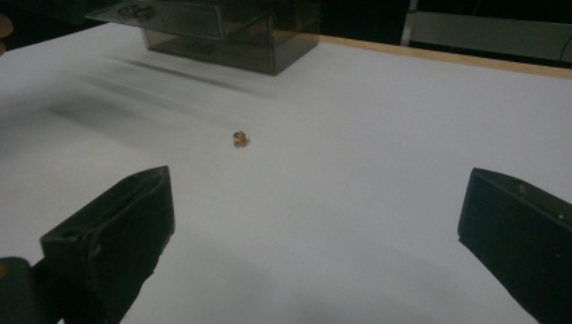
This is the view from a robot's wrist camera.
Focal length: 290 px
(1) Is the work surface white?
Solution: Yes, the work surface is white.
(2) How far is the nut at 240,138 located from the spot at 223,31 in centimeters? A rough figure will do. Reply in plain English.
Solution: The estimated distance from the spot at 223,31 to the nut at 240,138 is 10 cm.
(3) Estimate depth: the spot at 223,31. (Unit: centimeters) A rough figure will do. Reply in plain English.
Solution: The camera sees the spot at 223,31 at a depth of 27 cm.
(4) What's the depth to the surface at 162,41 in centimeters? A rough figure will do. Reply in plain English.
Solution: The camera sees the surface at 162,41 at a depth of 43 cm.
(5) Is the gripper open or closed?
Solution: It is open.
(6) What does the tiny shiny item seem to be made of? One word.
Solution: Metal
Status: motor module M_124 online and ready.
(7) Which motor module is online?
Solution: The motor module online is M_124.
